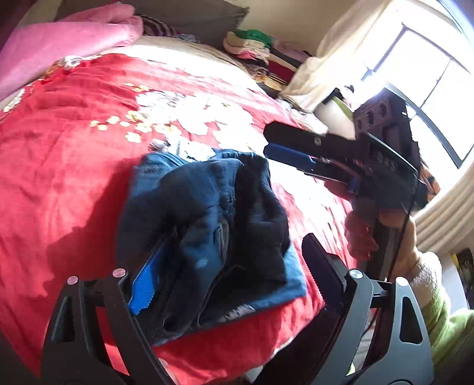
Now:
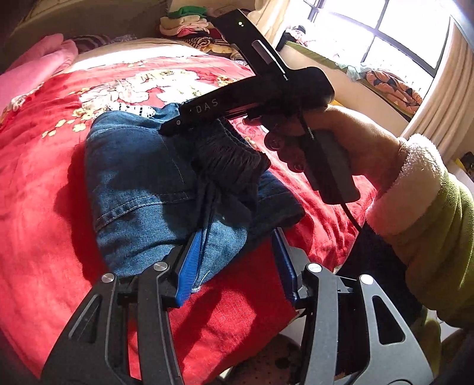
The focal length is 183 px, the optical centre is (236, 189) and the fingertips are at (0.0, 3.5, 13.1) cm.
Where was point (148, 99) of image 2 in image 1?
[206, 135]
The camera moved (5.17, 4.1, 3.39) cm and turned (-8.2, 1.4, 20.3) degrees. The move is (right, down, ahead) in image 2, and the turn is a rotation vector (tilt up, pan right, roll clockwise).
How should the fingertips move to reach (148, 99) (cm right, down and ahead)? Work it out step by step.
In image 1: (206, 135)
Lens distortion: too large to triangulate
Depth: about 25.6 cm
Right of the camera: about -14.8 cm
Down from the camera: about -15.0 cm
From the fingertips = (right, down, depth) - fingertips = (-14.8, -15.0, 25.6) - (0.0, 3.5, 13.1) = (-14.8, -18.5, 12.5) cm
Would the fingertips close on that exact spot? no
